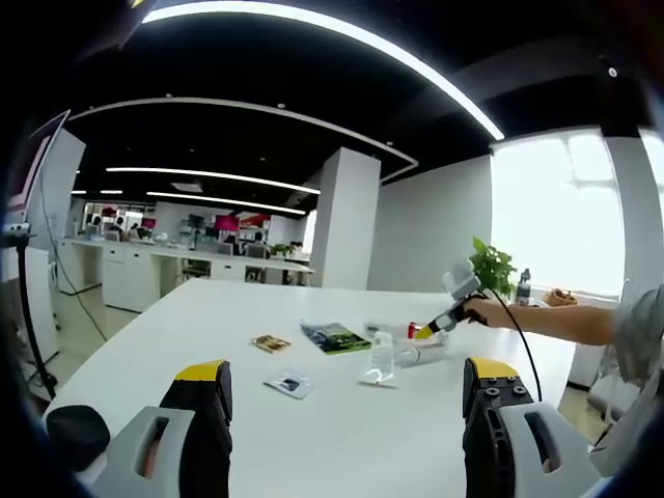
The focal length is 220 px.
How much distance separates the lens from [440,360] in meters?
0.40

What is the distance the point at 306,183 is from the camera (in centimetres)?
455.3

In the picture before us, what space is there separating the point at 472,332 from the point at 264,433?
2.252 ft

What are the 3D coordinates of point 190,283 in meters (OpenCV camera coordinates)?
(-0.611, 0.090, 0.731)

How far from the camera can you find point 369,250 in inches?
126.51

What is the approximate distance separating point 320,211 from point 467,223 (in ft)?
7.13

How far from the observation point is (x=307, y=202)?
5061 millimetres

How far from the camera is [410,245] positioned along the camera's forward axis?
11.238ft

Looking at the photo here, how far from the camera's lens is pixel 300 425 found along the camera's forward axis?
0.629 feet

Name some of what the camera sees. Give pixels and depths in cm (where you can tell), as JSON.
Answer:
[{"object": "small clear bottle", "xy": [383, 353]}, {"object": "small dark sachet", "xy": [291, 384], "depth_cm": 27.4}]

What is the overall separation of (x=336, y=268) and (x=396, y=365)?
2.64m

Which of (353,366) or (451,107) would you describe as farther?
(451,107)

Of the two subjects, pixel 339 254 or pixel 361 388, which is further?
pixel 339 254

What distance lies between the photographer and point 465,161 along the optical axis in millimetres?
2556

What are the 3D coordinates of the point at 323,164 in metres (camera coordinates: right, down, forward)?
(-0.347, -1.772, 3.738)

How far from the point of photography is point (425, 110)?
201.9 cm

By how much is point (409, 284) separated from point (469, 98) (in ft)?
8.97
